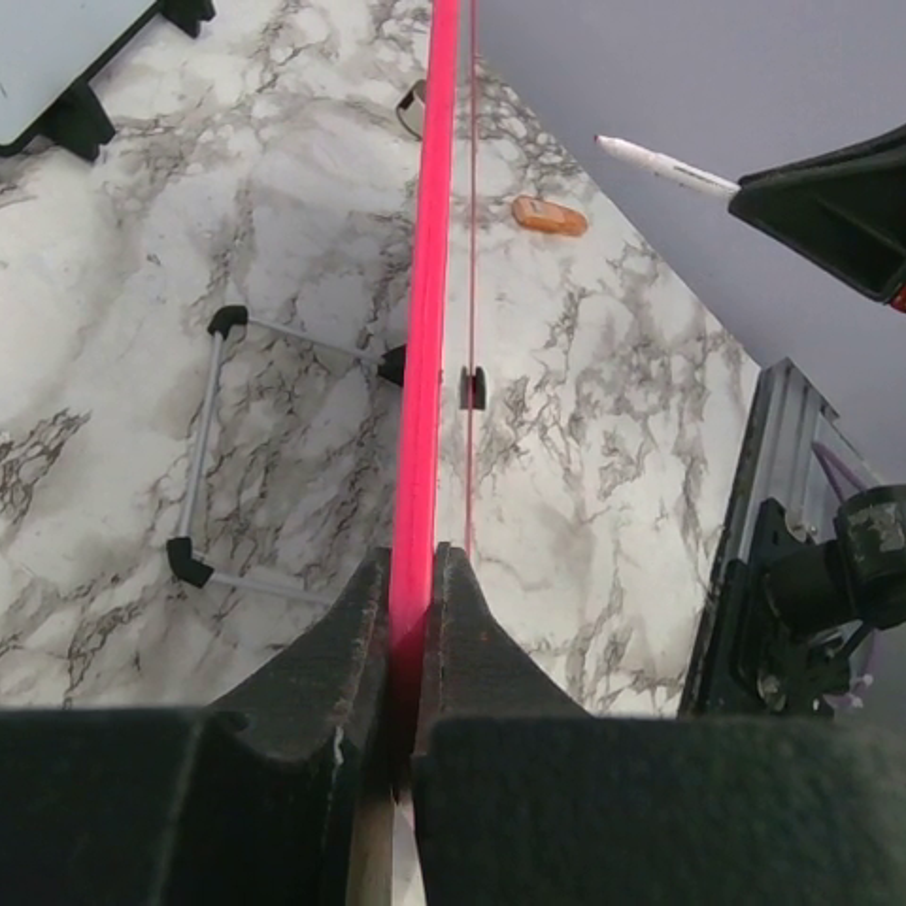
**What lateral correction lines the TCP up with the white marker? In m, please. Number only. Count right as positive.**
0.125

